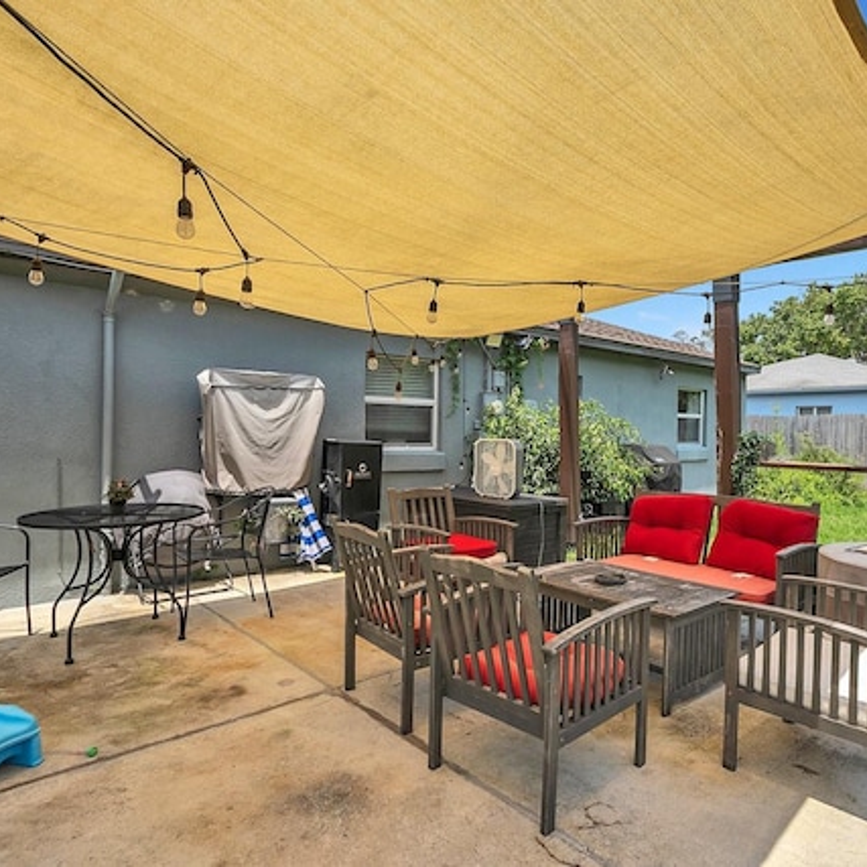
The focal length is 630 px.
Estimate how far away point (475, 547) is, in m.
5.053
